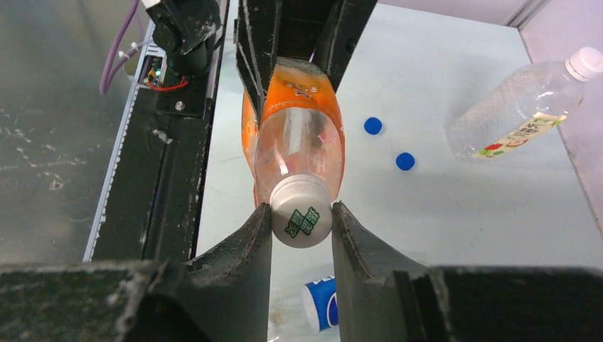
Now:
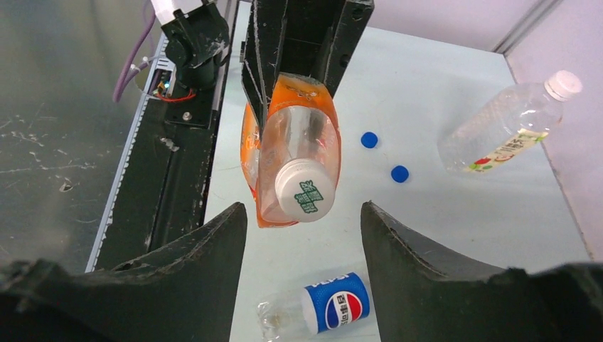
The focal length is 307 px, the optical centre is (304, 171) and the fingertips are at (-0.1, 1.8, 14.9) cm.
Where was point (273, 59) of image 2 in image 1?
[268, 48]
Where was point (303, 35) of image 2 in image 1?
[303, 13]
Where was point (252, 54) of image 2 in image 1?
[245, 41]
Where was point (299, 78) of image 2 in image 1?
[298, 66]
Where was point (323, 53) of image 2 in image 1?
[327, 37]
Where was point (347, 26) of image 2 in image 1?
[353, 6]
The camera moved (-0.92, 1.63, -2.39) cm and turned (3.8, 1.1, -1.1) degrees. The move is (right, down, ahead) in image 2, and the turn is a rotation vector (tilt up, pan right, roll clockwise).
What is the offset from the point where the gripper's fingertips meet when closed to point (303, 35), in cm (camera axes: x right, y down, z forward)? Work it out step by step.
In image 1: (303, 13)
Lens distortion: small
Corrected for the turn = (303, 13) rotated by (-3.8, -1.1, 1.1) degrees = (300, 38)
Parallax in x = 300 - 303 = -3 px, too small to triangulate
Estimated depth ~ 23.3 cm
Right of the camera = (x - centre x) * depth / focal length = (303 - 304) * 23.3 / 307 = -0.1 cm
Down from the camera = (y - centre y) * depth / focal length = (35 - 171) * 23.3 / 307 = -10.3 cm
Offset = (right, down, depth) - fingertips = (-0.1, -10.3, 23.3) - (-0.1, 1.8, 14.9) = (0.0, -12.1, 8.4) cm
Between the fingers? no
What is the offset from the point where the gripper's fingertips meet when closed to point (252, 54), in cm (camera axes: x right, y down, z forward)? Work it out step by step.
In image 1: (245, 41)
Lens distortion: small
Corrected for the turn = (245, 41) rotated by (-3.8, -1.1, 1.1) degrees = (243, 63)
Parallax in x = 243 - 252 = -9 px, too small to triangulate
Estimated depth ~ 23.6 cm
Right of the camera = (x - centre x) * depth / focal length = (252 - 304) * 23.6 / 307 = -4.0 cm
Down from the camera = (y - centre y) * depth / focal length = (54 - 171) * 23.6 / 307 = -9.0 cm
Offset = (right, down, depth) - fingertips = (-4.0, -9.0, 23.6) - (-0.1, 1.8, 14.9) = (-3.9, -10.8, 8.7) cm
Between the fingers? no
